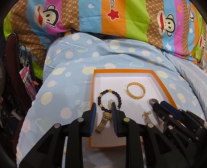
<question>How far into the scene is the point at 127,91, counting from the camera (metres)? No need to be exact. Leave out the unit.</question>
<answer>0.21</answer>
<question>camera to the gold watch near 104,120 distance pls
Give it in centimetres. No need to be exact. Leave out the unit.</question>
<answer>14</answer>
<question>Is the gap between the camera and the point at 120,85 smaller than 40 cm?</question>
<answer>Yes</answer>
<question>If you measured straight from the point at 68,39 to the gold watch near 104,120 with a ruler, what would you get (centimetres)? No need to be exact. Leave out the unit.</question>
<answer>46</answer>
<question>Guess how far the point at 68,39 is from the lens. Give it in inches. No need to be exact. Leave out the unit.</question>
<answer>15</answer>
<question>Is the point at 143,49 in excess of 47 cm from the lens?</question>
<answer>No</answer>
